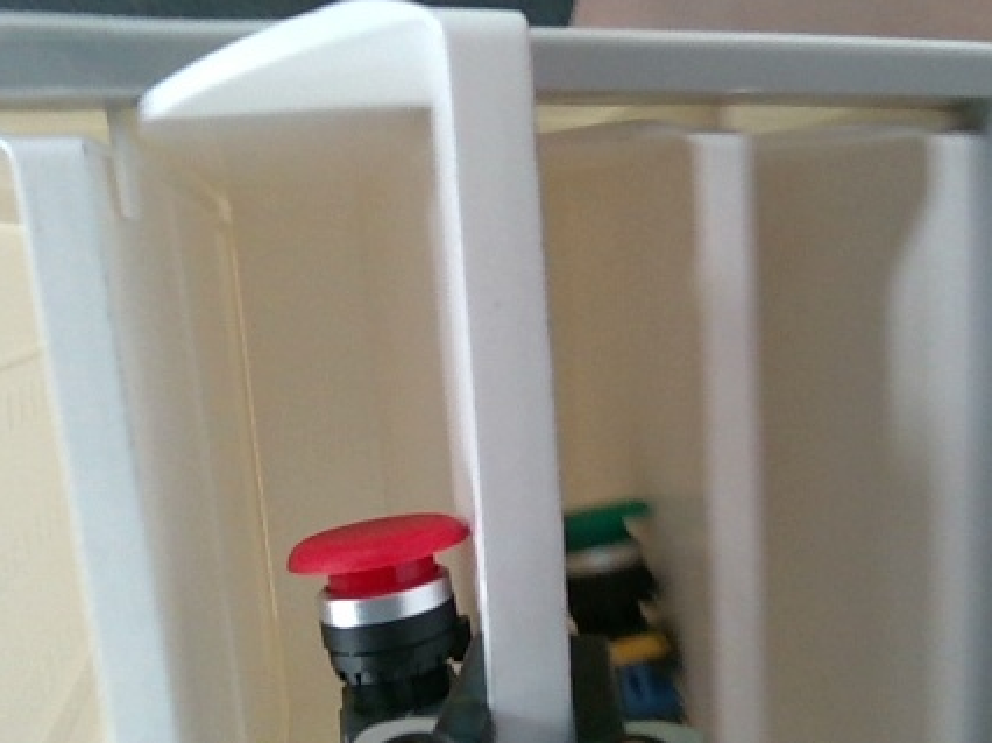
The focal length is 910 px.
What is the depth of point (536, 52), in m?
0.183
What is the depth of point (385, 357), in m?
0.309
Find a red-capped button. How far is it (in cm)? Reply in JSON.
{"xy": [371, 555], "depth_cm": 15.4}
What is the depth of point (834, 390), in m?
0.282
